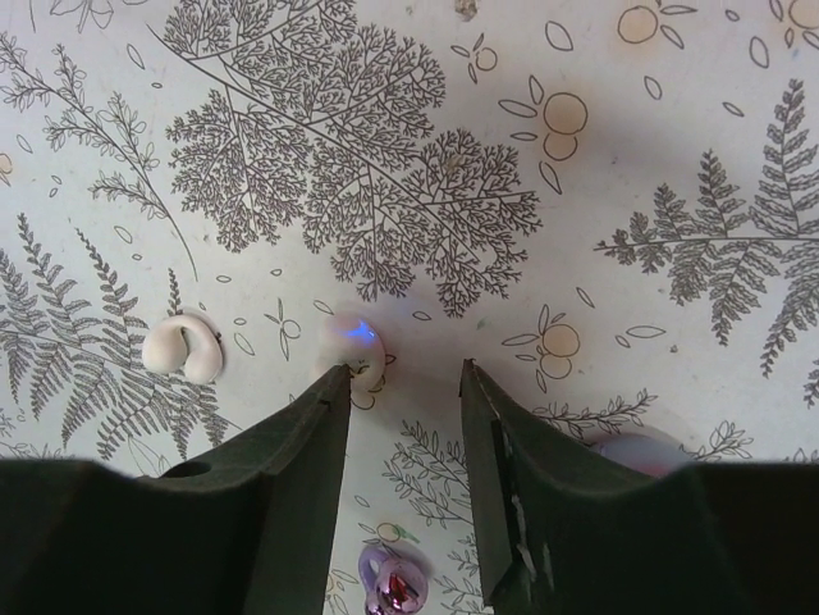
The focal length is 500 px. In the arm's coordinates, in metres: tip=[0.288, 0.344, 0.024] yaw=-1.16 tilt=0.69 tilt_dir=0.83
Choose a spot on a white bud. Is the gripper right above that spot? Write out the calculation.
White bud: at (360, 338)
Where the gripper would land: (414, 367)
Gap right in the picture: about -0.018 m
Gap up in the picture: about 0.008 m
Picture right, in the arm's axes = (cos(yaw), sin(yaw)) = (cos(-1.16), sin(-1.16)) = (0.399, -0.917)
Picture up, in the arm's axes = (-sin(yaw), cos(yaw)) = (0.917, 0.399)
Move = gap right * picture right + gap up * picture up = -0.018 * (0.399, -0.917) + 0.008 * (0.917, 0.399) = (0.000, 0.020) m
Target = tip + move = (0.288, 0.344) + (0.000, 0.020) = (0.288, 0.364) m
Length of the move = sqrt(0.000^2 + 0.020^2) = 0.02000 m
Lined up (within 0.02 m)? 0.02000 >= 0.02, so no
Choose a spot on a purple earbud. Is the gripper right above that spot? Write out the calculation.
Purple earbud: at (394, 591)
Where the gripper would land: (414, 367)
Gap right in the picture: about -0.004 m
Gap up in the picture: about -0.078 m
Picture right, in the arm's axes = (cos(yaw), sin(yaw)) = (cos(-1.16), sin(-1.16)) = (0.399, -0.917)
Picture up, in the arm's axes = (-sin(yaw), cos(yaw)) = (0.917, 0.399)
Move = gap right * picture right + gap up * picture up = -0.004 * (0.399, -0.917) + (-0.078) * (0.917, 0.399) = (-0.073, -0.027) m
Target = tip + move = (0.288, 0.344) + (-0.073, -0.027) = (0.215, 0.317) m
Length of the move = sqrt((-0.073)^2 + (-0.027)^2) = 0.078 m
Lined up (within 0.02 m)? 0.078 >= 0.02, so no
